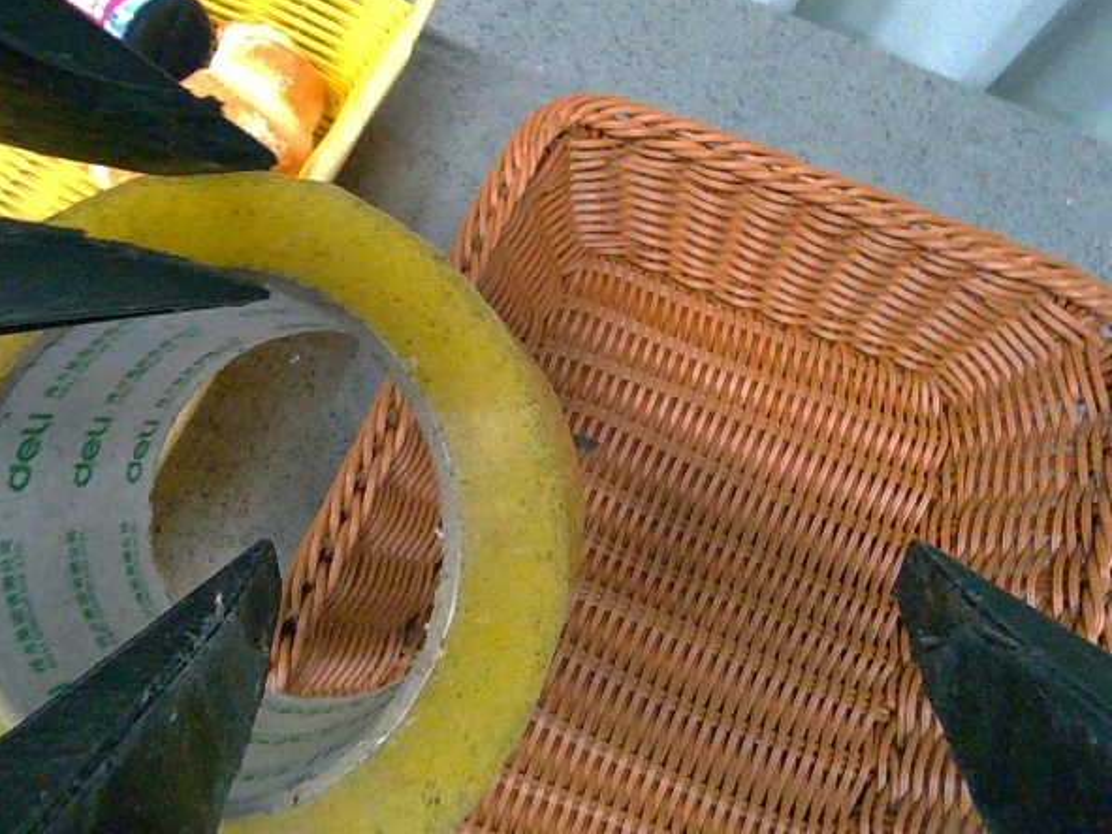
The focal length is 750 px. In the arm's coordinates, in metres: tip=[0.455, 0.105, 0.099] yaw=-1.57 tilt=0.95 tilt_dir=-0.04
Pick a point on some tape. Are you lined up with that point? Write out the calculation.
Tape: at (40, 430)
Spot straight below the gripper: (570, 559)
Offset right in the picture ≈ -0.086 m
Offset up in the picture ≈ 0.023 m
Picture right, in the arm's axes = (cos(yaw), sin(yaw)) = (cos(-1.57), sin(-1.57)) = (0.001, -1.000)
Picture up, in the arm's axes = (-sin(yaw), cos(yaw)) = (1.000, 0.001)
Move = offset right × picture right + offset up × picture up = -0.086 × (0.001, -1.000) + 0.023 × (1.000, 0.001) = (0.023, 0.086) m
New position = tip + move = (0.455, 0.105) + (0.023, 0.086) = (0.478, 0.191) m
Distance to move = √(0.023² + 0.086²) = 0.089 m
Lined up (within 0.02 m)? 0.089 ≥ 0.02, so no
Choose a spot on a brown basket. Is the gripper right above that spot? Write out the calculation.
Brown basket: at (813, 371)
Spot straight below the gripper: (570, 559)
Offset right in the picture ≈ 0.127 m
Offset up in the picture ≈ 0.114 m
Picture right, in the arm's axes = (cos(yaw), sin(yaw)) = (cos(-1.57), sin(-1.57)) = (0.001, -1.000)
Picture up, in the arm's axes = (-sin(yaw), cos(yaw)) = (1.000, 0.001)
Move = offset right × picture right + offset up × picture up = 0.127 × (0.001, -1.000) + 0.114 × (1.000, 0.001) = (0.114, -0.127) m
New position = tip + move = (0.455, 0.105) + (0.114, -0.127) = (0.569, -0.022) m
Distance to move = √(0.114² + (-0.127)²) = 0.171 m
Lined up (within 0.02 m)? 0.171 ≥ 0.02, so no
